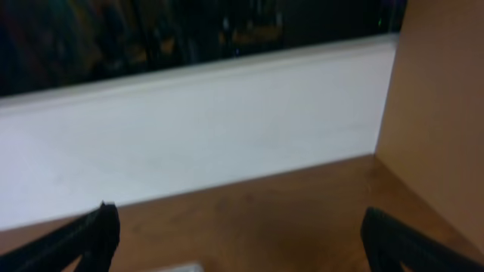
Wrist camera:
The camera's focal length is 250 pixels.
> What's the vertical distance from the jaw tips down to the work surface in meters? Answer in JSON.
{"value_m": 0.471}
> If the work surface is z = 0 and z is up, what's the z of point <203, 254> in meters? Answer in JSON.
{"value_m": 0.000}
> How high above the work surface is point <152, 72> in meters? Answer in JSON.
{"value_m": 0.379}
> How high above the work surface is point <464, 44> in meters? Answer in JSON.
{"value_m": 0.382}
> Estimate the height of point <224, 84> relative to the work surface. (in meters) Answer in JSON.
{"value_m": 0.332}
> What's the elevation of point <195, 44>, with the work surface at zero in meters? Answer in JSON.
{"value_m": 0.425}
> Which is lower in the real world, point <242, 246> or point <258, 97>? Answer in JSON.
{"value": "point <242, 246>"}
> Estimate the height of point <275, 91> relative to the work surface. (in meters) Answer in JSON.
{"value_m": 0.284}
